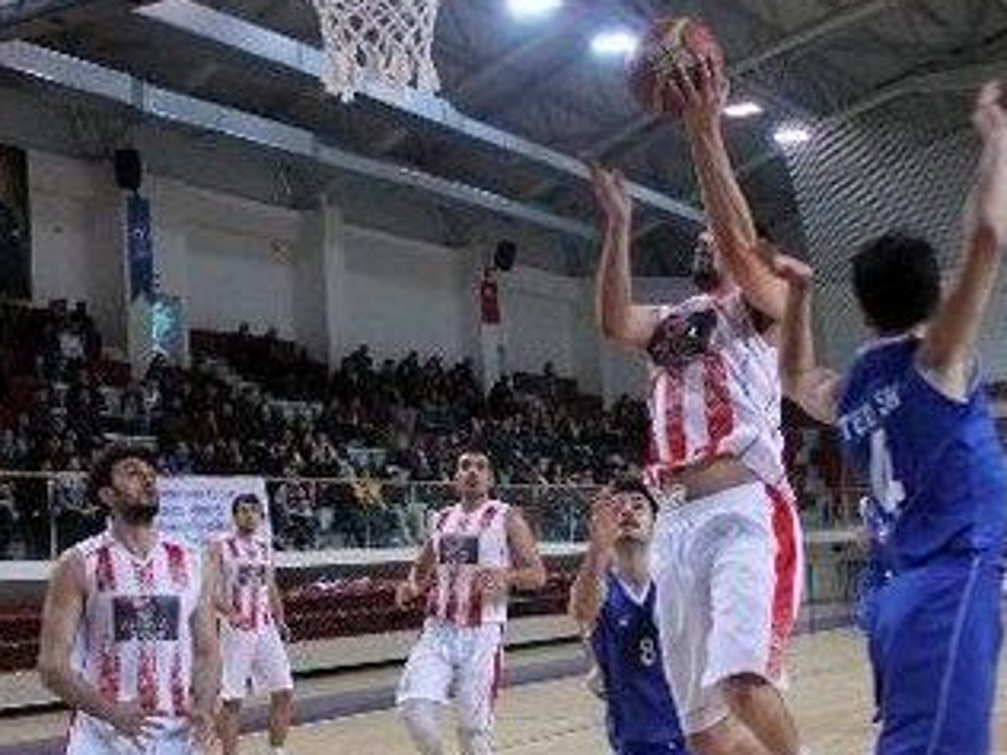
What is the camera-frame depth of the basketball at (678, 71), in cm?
395.9
